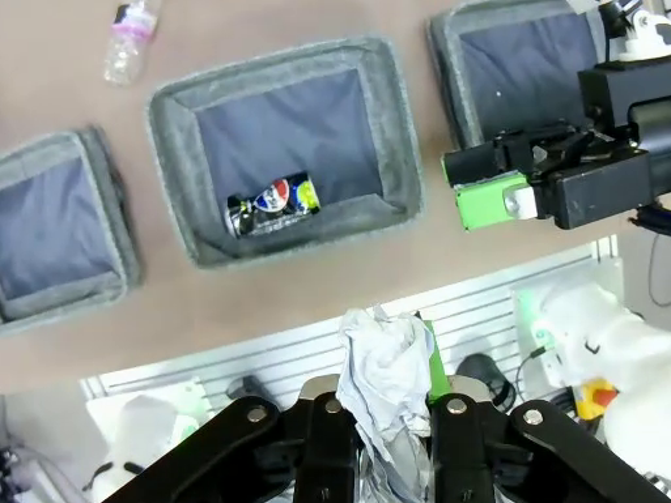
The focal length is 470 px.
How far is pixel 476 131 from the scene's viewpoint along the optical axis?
0.501m

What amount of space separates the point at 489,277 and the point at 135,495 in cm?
76.9

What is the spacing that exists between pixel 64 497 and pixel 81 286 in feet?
6.008

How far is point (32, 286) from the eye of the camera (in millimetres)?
595

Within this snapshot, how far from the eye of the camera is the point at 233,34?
21.14 inches

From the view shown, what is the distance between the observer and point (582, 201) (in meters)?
0.204

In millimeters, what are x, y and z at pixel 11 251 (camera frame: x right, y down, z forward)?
(-473, 5, 579)

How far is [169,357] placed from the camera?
2.109 ft

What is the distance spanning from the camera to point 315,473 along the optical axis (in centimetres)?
9.1

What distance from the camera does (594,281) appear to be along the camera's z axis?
0.796 metres

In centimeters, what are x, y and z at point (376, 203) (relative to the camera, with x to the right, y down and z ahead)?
(5.1, -6.1, 59.3)

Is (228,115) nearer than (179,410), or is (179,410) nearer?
(228,115)

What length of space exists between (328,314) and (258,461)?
535 millimetres

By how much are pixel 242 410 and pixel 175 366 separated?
75.4 cm

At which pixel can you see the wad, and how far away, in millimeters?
(379,371), 106 millimeters

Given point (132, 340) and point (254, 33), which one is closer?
point (254, 33)

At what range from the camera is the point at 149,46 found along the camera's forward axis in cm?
53.3

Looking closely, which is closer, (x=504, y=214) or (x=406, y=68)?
(x=504, y=214)
